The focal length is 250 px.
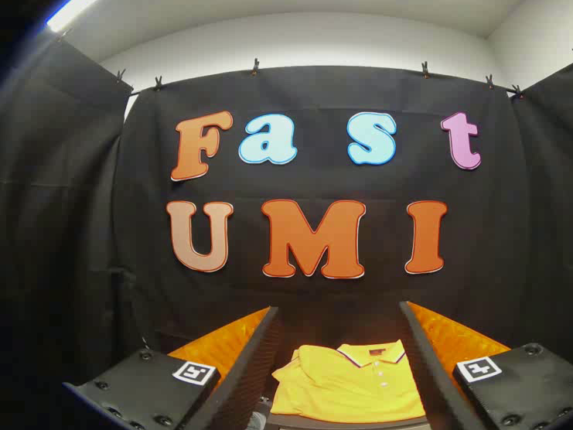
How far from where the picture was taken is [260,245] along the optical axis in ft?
3.035

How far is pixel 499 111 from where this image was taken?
811 millimetres

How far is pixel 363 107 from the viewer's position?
2.973 feet

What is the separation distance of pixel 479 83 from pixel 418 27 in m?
0.956

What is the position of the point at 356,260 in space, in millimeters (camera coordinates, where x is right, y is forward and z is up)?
(251, 874, -193)

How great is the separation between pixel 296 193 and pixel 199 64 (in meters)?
1.352

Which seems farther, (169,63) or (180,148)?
(169,63)

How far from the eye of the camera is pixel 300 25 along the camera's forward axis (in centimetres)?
127.8

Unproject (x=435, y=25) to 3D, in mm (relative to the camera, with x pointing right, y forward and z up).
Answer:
(1104, 1155, 1820)

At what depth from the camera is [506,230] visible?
786 mm

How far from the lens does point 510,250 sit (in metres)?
0.775

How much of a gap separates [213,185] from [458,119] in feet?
3.687

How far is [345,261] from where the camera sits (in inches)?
34.61

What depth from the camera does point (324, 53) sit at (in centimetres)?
124.6

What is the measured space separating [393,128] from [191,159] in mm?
854

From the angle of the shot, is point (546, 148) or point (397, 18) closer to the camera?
point (546, 148)

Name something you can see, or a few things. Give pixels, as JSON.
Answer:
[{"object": "folded yellow polo shirt", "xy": [349, 383]}]
